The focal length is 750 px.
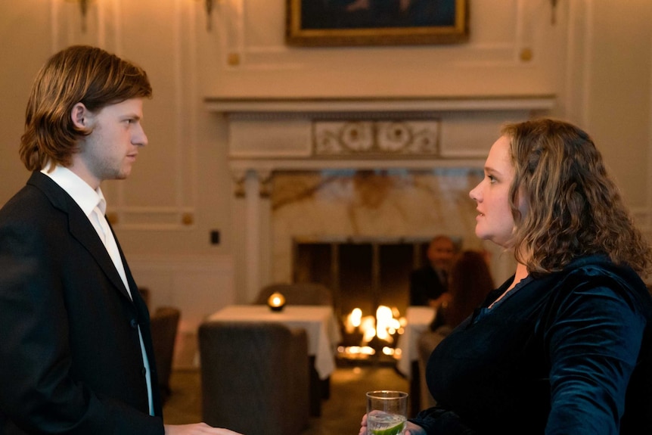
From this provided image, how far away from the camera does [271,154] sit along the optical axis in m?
6.19

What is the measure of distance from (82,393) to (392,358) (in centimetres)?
508

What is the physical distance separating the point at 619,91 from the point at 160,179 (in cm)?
388

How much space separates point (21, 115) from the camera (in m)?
6.52

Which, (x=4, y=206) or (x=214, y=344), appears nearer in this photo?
(x=4, y=206)

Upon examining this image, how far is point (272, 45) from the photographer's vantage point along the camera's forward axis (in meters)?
6.28

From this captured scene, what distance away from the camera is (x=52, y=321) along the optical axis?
4.78ft

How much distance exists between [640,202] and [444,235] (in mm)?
1616

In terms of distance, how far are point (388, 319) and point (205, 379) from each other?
2413 millimetres

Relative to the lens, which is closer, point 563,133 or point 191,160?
point 563,133

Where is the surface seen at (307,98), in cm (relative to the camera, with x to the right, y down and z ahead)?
(-15, -94, 596)

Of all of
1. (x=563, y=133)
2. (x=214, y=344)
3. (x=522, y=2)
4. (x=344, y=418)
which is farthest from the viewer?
(x=522, y=2)

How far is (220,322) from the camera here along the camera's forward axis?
166 inches

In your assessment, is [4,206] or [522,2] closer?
[4,206]

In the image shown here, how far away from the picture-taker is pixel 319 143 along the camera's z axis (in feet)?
20.2

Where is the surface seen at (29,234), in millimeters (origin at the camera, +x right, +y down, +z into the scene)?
(-593, 35, 1506)

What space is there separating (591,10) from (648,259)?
5.09 meters

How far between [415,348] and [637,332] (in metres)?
3.60

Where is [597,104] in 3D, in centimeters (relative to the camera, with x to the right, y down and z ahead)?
(220, -92, 611)

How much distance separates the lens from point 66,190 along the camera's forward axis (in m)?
1.66

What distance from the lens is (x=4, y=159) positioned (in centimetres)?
653

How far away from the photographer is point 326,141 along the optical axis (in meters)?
6.16

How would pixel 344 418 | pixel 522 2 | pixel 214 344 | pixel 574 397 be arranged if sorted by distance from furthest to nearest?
pixel 522 2 → pixel 344 418 → pixel 214 344 → pixel 574 397
